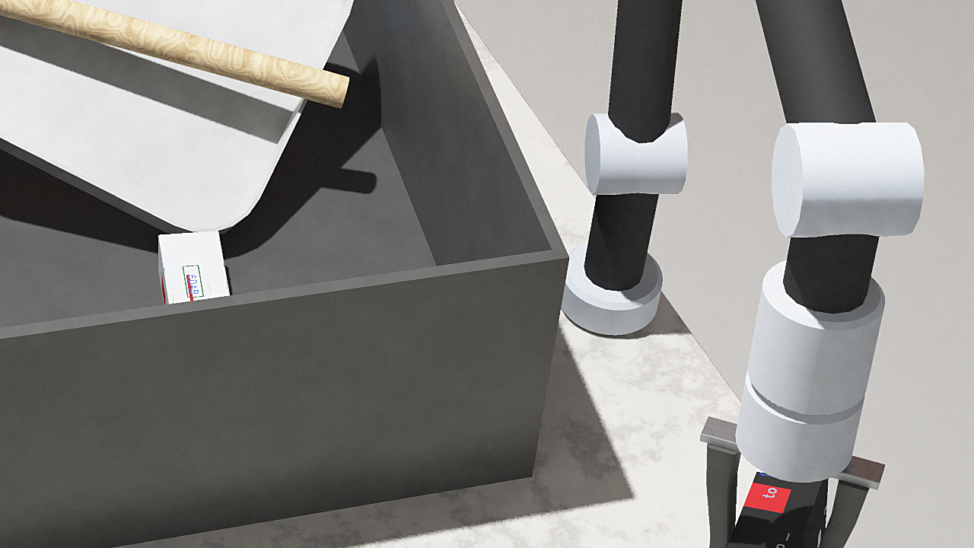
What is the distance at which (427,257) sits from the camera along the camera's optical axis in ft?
6.116

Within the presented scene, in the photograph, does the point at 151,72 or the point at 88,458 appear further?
the point at 151,72

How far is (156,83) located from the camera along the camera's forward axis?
1857 millimetres

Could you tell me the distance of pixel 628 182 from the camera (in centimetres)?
172.4

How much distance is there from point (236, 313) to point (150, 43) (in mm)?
373

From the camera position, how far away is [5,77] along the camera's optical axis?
5.989 ft

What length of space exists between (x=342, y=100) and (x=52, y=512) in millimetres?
417

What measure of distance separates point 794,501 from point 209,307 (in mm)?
382

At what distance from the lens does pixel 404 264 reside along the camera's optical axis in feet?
6.090

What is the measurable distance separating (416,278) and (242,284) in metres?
0.318

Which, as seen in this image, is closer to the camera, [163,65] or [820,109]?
[820,109]

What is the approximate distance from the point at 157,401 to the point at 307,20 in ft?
1.493

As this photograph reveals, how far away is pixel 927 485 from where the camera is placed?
9.878ft

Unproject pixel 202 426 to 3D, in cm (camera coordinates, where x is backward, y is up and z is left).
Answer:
(-157.7, -10.0, 18.7)

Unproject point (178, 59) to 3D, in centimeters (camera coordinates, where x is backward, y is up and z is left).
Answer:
(-181.8, 16.2, 23.3)

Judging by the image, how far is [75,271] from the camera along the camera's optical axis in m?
1.816

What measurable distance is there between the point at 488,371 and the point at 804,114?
0.430 m

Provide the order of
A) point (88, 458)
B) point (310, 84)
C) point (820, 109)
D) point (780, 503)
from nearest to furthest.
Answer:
point (820, 109) < point (780, 503) < point (88, 458) < point (310, 84)

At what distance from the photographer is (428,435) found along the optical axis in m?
1.652

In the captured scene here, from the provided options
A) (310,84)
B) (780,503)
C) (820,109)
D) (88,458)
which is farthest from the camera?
(310,84)

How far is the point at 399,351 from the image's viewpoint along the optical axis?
62.27 inches

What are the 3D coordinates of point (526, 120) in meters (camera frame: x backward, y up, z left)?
(-1.996, 0.127, -0.033)

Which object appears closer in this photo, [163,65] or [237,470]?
[237,470]
